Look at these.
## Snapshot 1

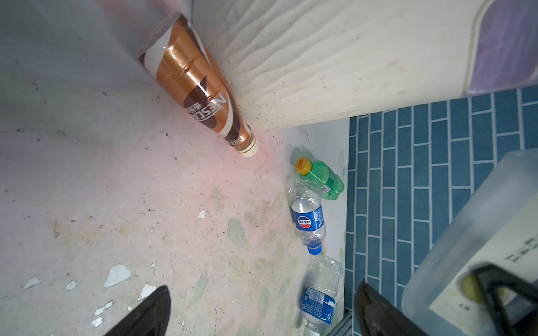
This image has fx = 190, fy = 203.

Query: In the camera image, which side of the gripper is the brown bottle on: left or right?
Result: left
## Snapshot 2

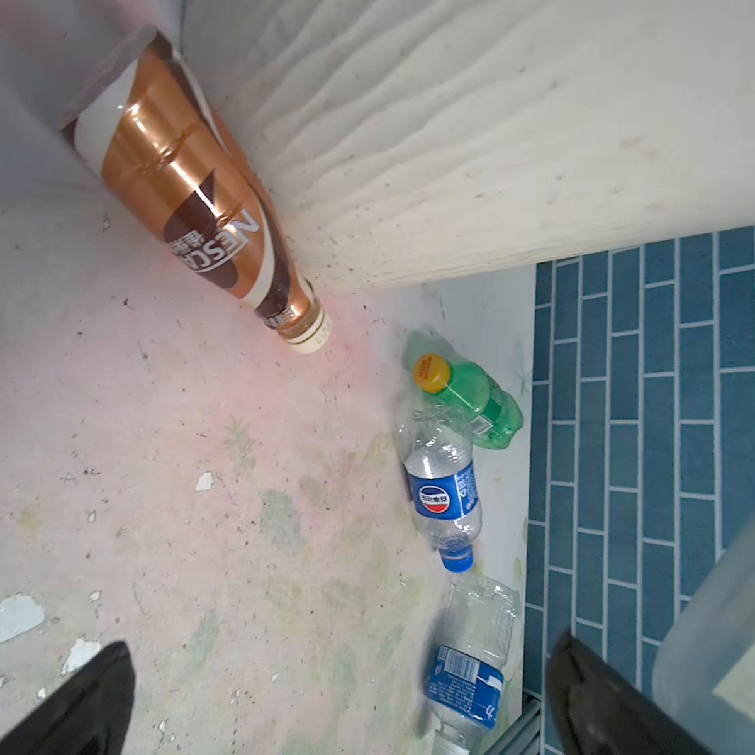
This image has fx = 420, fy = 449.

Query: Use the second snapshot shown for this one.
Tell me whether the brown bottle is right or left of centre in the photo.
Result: left
